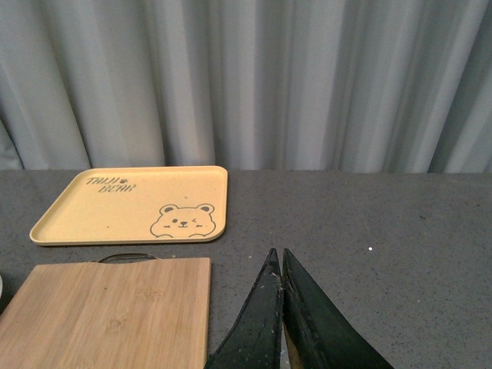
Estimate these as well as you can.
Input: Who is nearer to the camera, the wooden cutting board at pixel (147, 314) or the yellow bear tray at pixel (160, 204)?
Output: The wooden cutting board.
